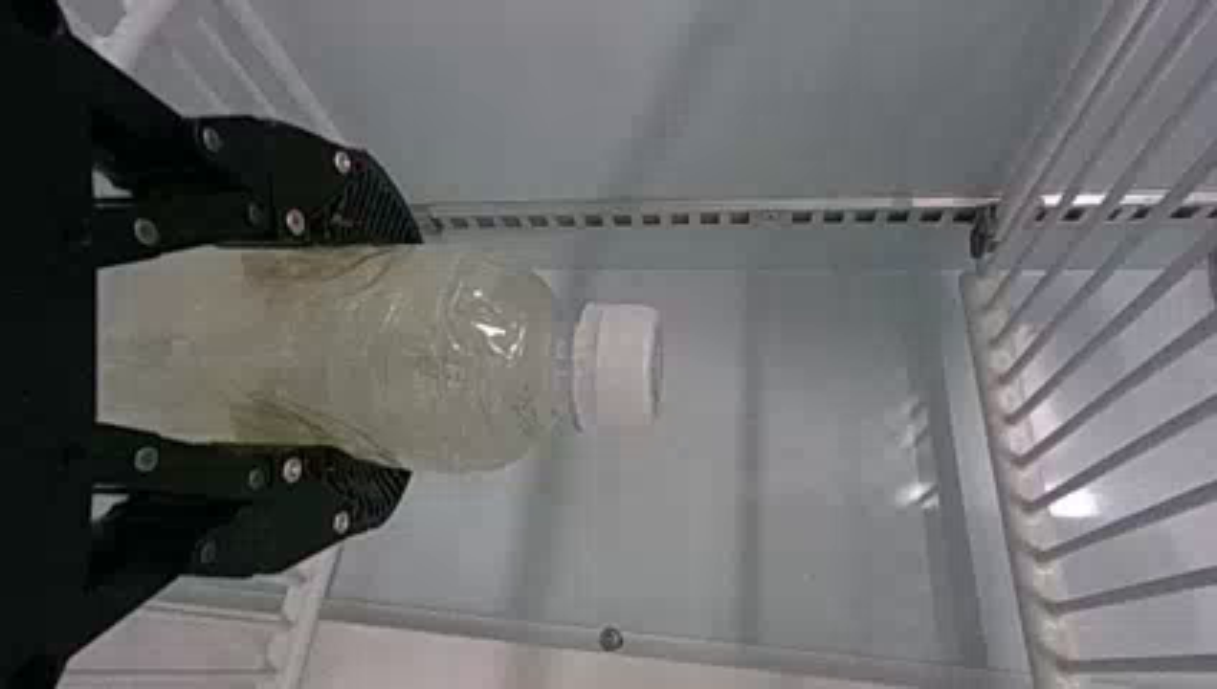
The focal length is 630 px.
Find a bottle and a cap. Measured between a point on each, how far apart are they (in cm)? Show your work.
Bottle: pixel (400, 354), depth ~ 13.7 cm
Cap: pixel (618, 348), depth ~ 14.2 cm
Offset in the image plane ~ 4.8 cm
Depth offset = 14.2 - 13.7 = 0.5 cm
Total distance = sqrt(offset in the image plane**2 + depth offset**2) = sqrt(4.8**2 + 0.5**2) = 4.8 cm
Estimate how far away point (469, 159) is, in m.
0.283
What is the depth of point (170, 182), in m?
0.120
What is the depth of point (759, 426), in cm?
28.6
